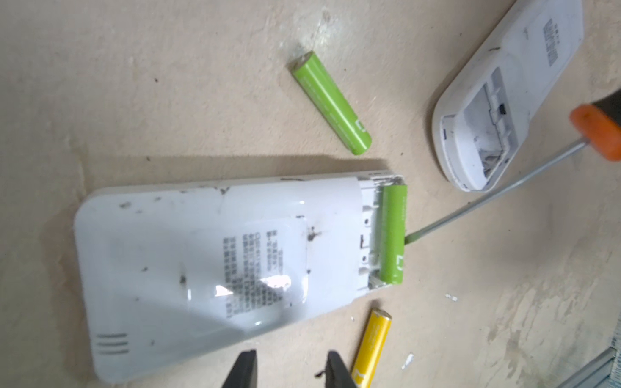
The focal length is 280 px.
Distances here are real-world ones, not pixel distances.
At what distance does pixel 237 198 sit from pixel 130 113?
0.040 meters

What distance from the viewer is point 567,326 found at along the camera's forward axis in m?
0.340

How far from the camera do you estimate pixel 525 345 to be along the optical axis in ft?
0.919

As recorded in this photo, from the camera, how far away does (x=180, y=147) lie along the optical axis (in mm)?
91

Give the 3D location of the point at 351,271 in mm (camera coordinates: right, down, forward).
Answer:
(16, 30, 117)

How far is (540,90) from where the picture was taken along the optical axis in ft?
0.607

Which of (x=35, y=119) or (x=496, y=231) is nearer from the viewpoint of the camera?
(x=35, y=119)

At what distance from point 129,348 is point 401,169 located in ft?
0.437

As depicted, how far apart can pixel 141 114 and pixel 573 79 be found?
12.39 inches

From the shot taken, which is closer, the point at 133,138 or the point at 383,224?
the point at 133,138

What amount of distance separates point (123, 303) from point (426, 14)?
0.168 metres

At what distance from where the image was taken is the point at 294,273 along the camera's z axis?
4.01 inches

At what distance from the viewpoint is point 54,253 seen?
0.248 feet

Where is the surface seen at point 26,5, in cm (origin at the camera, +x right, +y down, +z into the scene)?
(-7.1, -4.4, 6.7)

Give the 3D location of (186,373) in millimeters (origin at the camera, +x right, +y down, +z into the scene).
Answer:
(-47, 64, 102)

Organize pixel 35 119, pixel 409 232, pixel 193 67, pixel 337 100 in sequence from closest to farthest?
pixel 35 119
pixel 193 67
pixel 337 100
pixel 409 232

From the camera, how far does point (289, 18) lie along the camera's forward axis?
0.106m

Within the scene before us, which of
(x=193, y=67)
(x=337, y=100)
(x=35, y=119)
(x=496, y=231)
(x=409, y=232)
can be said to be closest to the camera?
(x=35, y=119)

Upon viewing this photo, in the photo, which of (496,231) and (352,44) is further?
(496,231)

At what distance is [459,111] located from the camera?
0.460 feet

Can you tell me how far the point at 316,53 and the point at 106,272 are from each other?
0.100m

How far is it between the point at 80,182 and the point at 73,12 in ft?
0.140

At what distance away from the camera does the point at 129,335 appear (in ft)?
0.242
